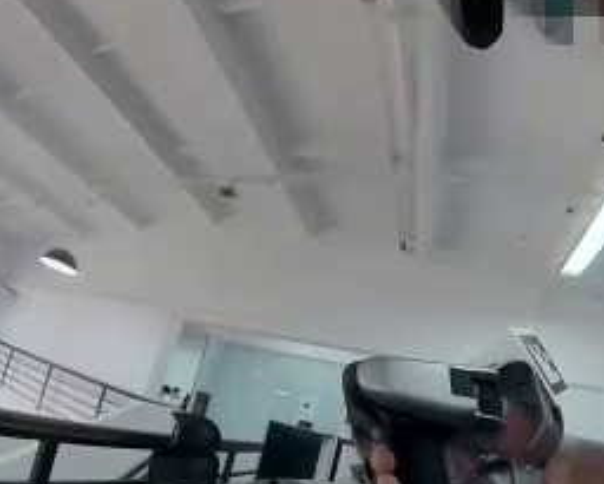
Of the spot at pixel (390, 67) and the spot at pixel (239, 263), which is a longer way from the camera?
Between the spot at pixel (390, 67) and the spot at pixel (239, 263), the one lying at greater depth is the spot at pixel (239, 263).
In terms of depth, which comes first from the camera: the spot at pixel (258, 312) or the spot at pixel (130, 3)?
Of the spot at pixel (130, 3) and the spot at pixel (258, 312), the one nearer the lens is the spot at pixel (130, 3).
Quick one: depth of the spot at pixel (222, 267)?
The distance from the camera to the spot at pixel (222, 267) is 4.74 metres.
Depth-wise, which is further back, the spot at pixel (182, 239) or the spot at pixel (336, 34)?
Checking the spot at pixel (182, 239) against the spot at pixel (336, 34), the farther from the camera turns out to be the spot at pixel (182, 239).
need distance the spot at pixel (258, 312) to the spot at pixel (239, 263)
Measured in 3D, the distance from the spot at pixel (258, 312) to the spot at pixel (239, 263) is 0.80 metres.
